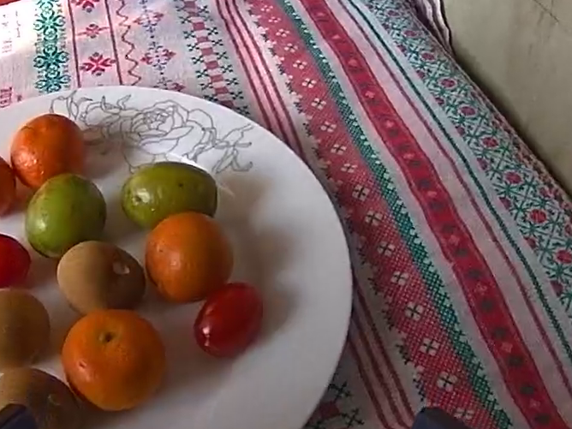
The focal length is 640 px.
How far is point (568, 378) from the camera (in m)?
0.204
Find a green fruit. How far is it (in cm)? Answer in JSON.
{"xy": [68, 211], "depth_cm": 22.8}
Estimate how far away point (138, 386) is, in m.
0.193
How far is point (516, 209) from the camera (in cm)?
24.2
